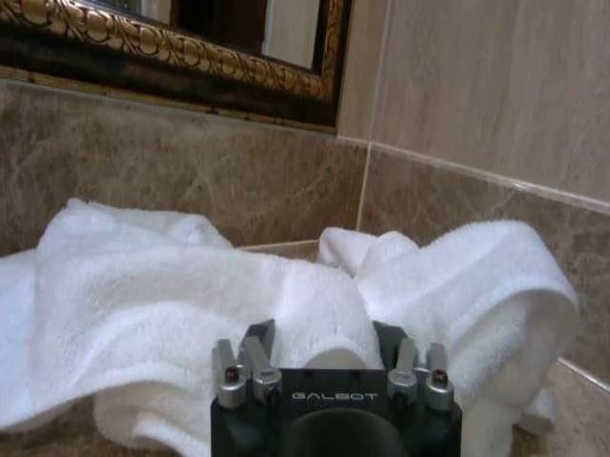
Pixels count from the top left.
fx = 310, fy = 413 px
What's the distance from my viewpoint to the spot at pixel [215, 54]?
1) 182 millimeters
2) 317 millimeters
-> 2
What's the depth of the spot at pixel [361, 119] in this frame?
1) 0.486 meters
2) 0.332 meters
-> 1
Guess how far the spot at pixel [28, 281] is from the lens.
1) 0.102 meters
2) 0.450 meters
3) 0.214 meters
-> 3
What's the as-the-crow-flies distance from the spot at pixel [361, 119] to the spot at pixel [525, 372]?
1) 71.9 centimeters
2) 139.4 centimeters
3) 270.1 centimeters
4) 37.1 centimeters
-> 4
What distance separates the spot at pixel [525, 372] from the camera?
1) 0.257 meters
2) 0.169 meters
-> 2
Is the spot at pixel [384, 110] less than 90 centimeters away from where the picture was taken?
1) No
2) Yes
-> 2
